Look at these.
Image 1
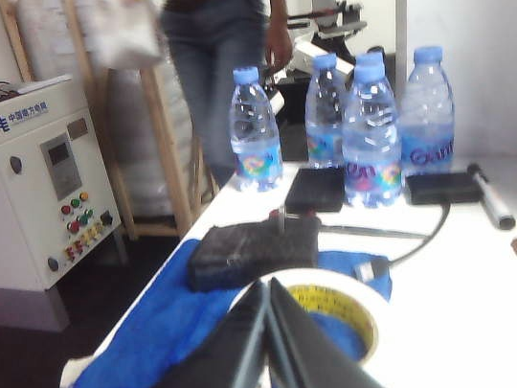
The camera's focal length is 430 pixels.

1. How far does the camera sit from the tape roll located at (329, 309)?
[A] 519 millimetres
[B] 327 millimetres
B
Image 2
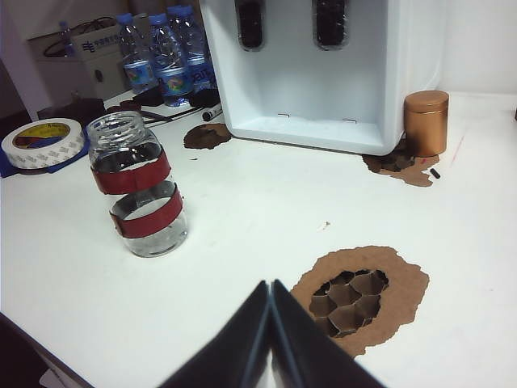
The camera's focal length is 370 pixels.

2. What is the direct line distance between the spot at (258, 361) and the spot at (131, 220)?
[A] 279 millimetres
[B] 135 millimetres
A
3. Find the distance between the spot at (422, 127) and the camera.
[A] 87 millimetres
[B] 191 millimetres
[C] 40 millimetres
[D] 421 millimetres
D
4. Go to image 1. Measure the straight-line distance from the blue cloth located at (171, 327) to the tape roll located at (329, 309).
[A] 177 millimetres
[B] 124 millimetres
B
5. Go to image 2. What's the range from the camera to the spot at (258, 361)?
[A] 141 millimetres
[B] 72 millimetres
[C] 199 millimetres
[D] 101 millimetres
B
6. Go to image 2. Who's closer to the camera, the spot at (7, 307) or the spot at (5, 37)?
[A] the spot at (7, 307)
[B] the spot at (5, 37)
A
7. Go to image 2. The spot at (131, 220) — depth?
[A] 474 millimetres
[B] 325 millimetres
B
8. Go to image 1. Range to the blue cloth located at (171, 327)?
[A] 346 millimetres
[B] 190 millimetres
A
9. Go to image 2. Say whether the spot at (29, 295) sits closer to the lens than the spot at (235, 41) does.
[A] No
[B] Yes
B
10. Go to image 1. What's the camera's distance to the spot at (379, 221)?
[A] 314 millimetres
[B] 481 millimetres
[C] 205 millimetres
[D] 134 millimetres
B
